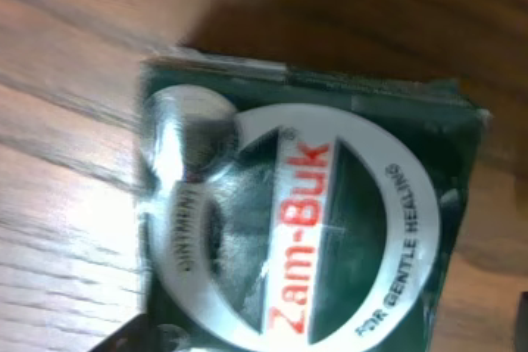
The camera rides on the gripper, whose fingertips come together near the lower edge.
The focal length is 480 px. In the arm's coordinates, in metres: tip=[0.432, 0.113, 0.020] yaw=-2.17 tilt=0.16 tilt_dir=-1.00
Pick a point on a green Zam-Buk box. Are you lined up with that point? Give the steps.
Green Zam-Buk box: at (306, 252)
Going straight down, the gripper lands at: (322, 344)
Gap right in the picture ~ -0.004 m
Gap up in the picture ~ 0.023 m
Picture right, in the arm's axes = (cos(yaw), sin(yaw)) = (cos(-2.17), sin(-2.17)) = (-0.564, -0.826)
Picture up, in the arm's axes = (-sin(yaw), cos(yaw)) = (0.826, -0.564)
Move = gap right * picture right + gap up * picture up = -0.004 * (-0.564, -0.826) + 0.023 * (0.826, -0.564) = (0.021, -0.010) m
Target = tip + move = (0.432, 0.113) + (0.021, -0.010) = (0.453, 0.103) m
Length of the move = sqrt(0.021**2 + (-0.010)**2) = 0.023 m
Lined up (within 0.02 m)? 0.023 >= 0.02, so no
